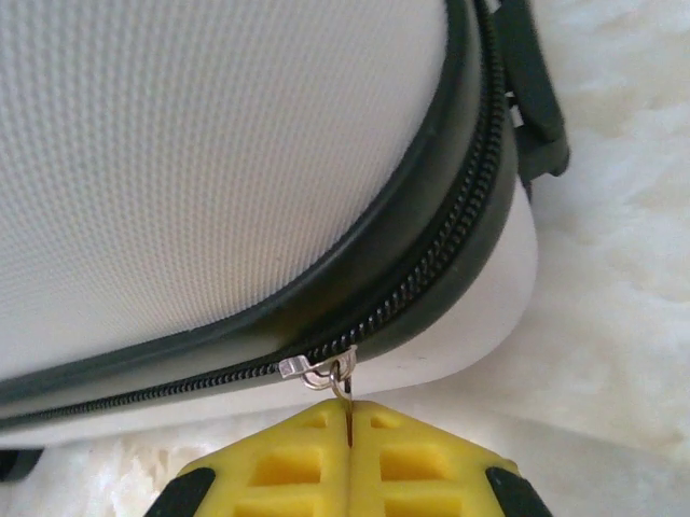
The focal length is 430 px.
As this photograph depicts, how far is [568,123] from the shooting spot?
187 mm

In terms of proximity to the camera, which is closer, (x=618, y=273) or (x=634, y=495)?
(x=634, y=495)

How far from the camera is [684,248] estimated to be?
0.480 feet

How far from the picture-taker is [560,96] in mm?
194

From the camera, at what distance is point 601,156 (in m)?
0.174

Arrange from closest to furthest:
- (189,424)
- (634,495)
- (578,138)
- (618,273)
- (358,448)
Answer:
(358,448)
(634,495)
(618,273)
(578,138)
(189,424)

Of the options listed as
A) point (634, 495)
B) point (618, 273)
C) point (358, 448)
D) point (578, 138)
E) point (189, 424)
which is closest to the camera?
point (358, 448)

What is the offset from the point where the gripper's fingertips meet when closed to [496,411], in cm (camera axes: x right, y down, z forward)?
(5.6, 2.0, 6.5)

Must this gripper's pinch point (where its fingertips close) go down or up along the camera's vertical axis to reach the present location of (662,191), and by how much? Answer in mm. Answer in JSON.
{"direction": "up", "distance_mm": 62}

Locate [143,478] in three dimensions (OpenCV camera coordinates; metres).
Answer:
(-0.114, 0.123, 0.239)

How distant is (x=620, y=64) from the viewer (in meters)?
0.184

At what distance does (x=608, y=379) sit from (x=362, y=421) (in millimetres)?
108

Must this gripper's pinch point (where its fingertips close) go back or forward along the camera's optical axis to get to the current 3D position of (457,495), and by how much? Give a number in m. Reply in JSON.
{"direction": "back", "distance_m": 0.035}

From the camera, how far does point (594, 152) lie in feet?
0.576

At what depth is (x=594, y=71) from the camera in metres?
0.190

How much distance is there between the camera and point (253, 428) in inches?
8.37

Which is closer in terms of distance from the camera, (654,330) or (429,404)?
(654,330)

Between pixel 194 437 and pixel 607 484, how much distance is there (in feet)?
0.636

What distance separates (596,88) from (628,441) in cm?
14.5

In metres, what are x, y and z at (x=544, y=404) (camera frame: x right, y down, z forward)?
(0.071, 0.051, 0.151)

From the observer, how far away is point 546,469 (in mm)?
143

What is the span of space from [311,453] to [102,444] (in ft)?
0.858

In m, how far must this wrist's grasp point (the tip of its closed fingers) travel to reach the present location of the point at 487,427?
0.087

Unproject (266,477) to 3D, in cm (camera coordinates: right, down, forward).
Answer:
(-1.3, 3.6, 7.0)

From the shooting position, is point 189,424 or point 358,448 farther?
point 189,424

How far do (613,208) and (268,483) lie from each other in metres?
0.161
